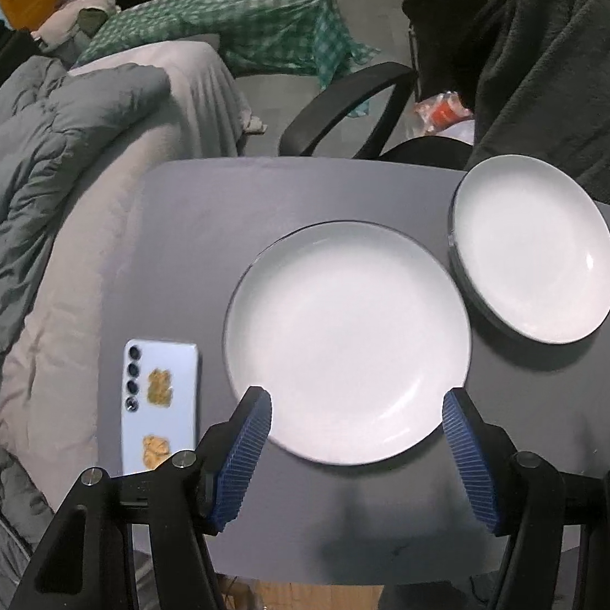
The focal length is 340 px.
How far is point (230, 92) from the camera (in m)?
0.855
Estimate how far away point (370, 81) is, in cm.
40.0
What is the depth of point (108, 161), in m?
0.532
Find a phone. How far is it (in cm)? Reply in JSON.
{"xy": [159, 371], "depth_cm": 22.7}
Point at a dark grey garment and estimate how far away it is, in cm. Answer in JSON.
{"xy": [578, 65], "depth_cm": 30.8}
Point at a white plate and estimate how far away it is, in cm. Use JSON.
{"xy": [343, 319], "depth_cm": 24.4}
